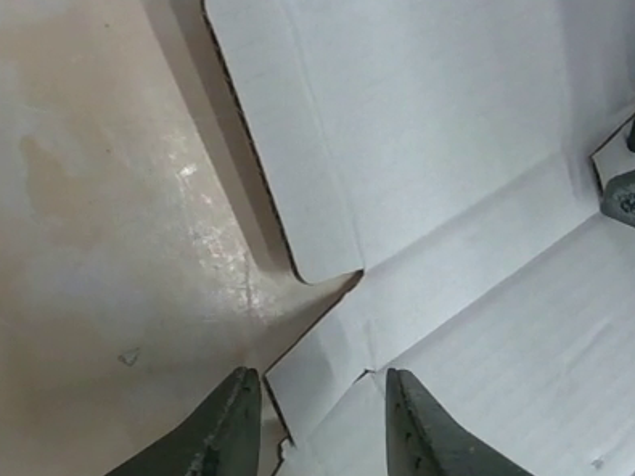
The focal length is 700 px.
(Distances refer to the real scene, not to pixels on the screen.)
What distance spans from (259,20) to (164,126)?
3.1cm

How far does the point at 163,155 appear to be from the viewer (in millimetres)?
141

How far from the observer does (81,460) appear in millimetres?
136

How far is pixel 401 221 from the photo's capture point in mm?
173

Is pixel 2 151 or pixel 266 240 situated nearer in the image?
pixel 2 151

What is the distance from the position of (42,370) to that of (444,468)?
0.266 ft

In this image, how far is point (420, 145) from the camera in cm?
17.4

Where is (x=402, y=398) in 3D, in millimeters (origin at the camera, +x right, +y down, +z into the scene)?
(15, 29, 122)

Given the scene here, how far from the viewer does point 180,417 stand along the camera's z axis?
0.147 metres

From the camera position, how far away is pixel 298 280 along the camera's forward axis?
0.160 m

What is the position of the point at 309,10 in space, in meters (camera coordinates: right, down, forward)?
(-0.002, -0.049, 0.155)

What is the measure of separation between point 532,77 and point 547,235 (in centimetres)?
4.5

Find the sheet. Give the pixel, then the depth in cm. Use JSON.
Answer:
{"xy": [434, 123], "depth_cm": 17.6}

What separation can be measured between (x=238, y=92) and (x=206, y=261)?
36 millimetres

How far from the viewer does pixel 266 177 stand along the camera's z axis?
152 mm

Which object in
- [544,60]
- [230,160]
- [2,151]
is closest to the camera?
[2,151]

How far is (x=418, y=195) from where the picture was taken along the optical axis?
17.5 cm

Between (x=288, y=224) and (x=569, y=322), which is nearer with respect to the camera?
(x=288, y=224)
